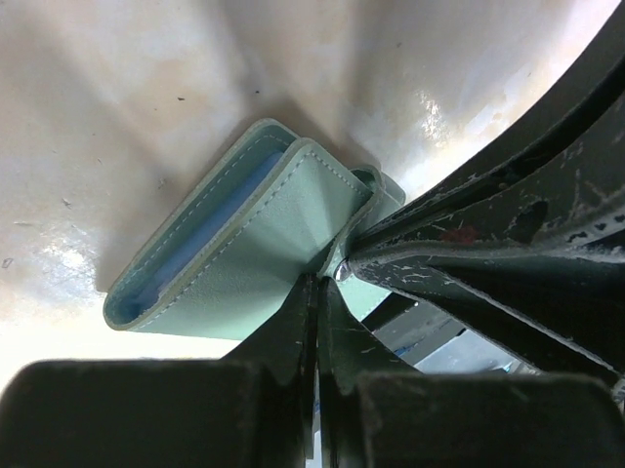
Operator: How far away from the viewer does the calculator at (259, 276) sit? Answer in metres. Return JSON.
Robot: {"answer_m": null}
